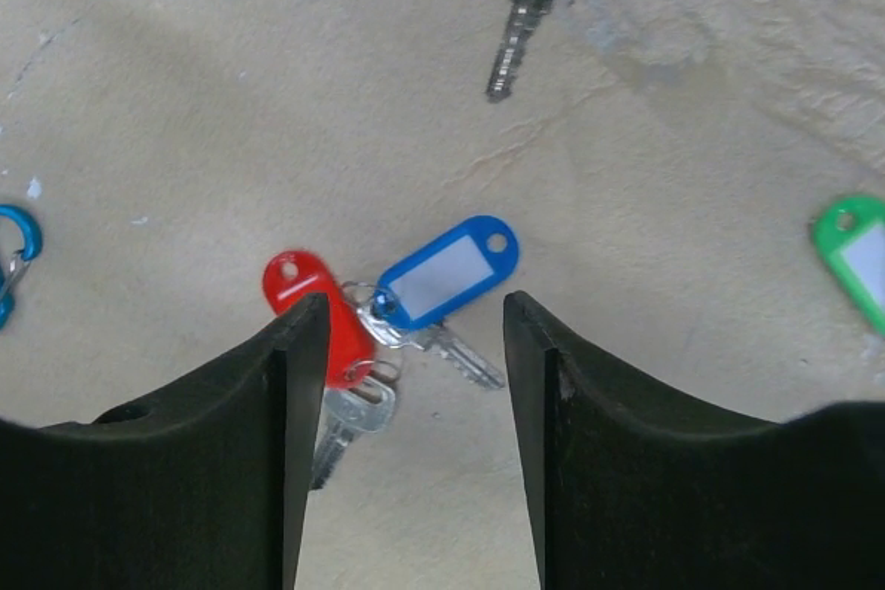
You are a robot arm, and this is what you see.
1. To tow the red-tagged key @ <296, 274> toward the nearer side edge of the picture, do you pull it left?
yes
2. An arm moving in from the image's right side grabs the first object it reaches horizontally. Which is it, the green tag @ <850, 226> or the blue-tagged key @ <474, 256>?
the green tag
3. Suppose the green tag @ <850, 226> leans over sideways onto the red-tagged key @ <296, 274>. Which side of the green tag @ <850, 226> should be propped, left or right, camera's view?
left
